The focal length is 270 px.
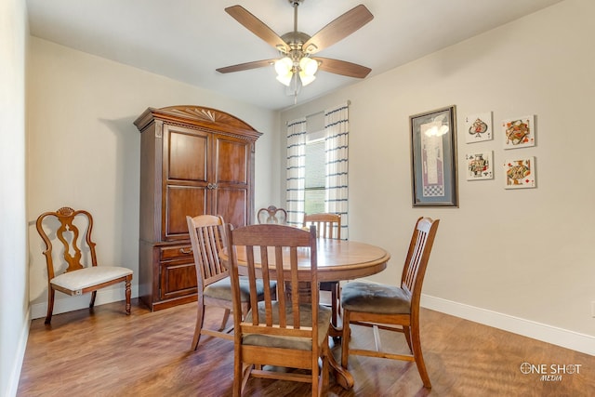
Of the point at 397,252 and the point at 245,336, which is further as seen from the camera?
the point at 397,252

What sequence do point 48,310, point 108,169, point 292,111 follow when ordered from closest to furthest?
point 48,310, point 108,169, point 292,111

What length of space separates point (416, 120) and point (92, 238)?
3.67 meters

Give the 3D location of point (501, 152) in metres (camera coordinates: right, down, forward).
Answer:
(1.78, -0.41, 2.40)

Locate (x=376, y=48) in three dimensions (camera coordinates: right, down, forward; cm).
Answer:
(79, -150, 275)

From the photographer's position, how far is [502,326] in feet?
7.75

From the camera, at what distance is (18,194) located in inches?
73.5

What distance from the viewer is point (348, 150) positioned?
3.59 m

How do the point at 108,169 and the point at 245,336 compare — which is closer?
the point at 245,336

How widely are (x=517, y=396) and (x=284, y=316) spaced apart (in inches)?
55.7

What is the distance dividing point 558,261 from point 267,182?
3583 mm

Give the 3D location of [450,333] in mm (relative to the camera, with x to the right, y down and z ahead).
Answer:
(1272, 1121, 2287)

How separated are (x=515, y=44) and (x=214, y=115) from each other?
2995mm

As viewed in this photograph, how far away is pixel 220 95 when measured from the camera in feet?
13.0

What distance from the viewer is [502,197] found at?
2.40m

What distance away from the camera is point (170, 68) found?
10.4ft

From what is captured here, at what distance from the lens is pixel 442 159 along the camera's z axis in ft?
9.07

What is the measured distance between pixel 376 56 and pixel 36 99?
3358 mm

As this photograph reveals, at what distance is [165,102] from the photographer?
3.42m

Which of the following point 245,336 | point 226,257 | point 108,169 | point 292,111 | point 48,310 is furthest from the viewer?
point 292,111

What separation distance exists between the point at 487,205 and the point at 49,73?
4329 millimetres

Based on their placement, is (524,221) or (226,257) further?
(524,221)

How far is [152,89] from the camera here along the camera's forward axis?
3.31m
